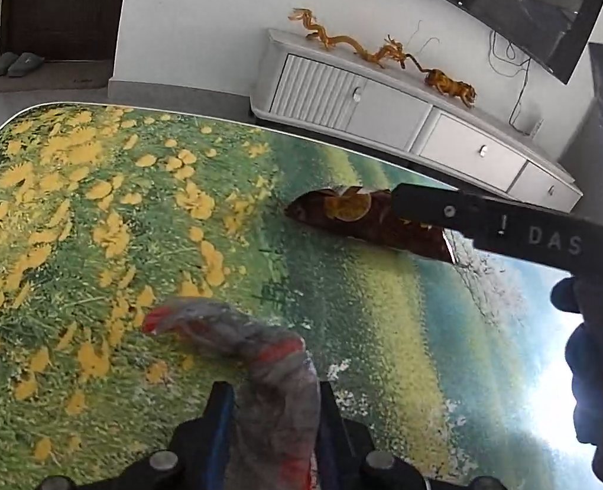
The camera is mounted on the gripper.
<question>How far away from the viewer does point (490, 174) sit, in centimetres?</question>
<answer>Depth: 153.1 cm.</answer>
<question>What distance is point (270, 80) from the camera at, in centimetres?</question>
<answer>Roughly 116.9 cm from the viewpoint.</answer>
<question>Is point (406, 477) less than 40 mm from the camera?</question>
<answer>no</answer>
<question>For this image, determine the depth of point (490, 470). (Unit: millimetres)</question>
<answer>133 mm or so.</answer>
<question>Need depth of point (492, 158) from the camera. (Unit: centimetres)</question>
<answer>Close to 147.1 cm.</answer>
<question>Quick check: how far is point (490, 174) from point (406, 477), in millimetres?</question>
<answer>About 1752 mm apart.</answer>
